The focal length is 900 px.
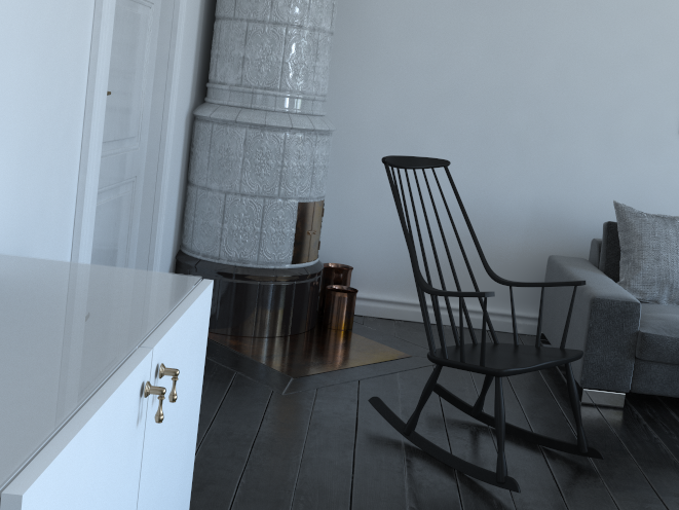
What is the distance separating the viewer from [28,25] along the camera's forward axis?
7.60ft

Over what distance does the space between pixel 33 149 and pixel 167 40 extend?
1493 millimetres

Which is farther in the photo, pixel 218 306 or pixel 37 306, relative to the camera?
pixel 37 306

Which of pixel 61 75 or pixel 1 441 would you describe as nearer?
pixel 61 75

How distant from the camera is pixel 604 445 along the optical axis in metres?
3.51

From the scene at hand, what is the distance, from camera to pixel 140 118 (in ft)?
12.3

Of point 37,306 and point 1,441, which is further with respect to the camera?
point 37,306

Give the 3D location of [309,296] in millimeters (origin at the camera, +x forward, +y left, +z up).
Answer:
(4602, 147, -205)

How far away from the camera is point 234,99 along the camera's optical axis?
4.33 meters

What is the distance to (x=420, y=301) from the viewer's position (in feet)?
10.8

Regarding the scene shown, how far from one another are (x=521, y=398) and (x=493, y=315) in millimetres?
1138

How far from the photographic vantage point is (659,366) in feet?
12.8

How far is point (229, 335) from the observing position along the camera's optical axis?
443cm

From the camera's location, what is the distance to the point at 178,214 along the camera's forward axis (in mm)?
4512

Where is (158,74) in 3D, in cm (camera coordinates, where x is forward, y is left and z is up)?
(386, 77, 77)

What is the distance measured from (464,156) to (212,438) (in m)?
2.37

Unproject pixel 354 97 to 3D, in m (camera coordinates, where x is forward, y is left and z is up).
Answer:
(4.90, -0.08, 0.86)

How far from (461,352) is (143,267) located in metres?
1.59

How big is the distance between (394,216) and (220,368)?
4.95 ft

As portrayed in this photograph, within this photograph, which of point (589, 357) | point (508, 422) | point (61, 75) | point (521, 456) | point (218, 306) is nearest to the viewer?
point (61, 75)

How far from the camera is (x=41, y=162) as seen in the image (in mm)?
2562

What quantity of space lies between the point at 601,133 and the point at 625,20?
630mm

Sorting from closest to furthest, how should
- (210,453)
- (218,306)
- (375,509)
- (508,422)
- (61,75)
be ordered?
1. (61,75)
2. (375,509)
3. (210,453)
4. (508,422)
5. (218,306)
